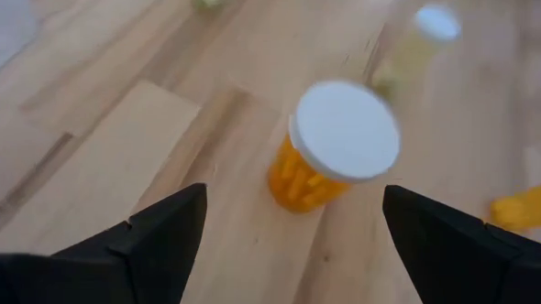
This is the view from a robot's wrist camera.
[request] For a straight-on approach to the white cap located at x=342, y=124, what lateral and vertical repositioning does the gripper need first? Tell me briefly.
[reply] Shift 0.018 metres to the right and 0.024 metres up.
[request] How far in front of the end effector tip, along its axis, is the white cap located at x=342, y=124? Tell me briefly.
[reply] That'd be 0.020 metres.
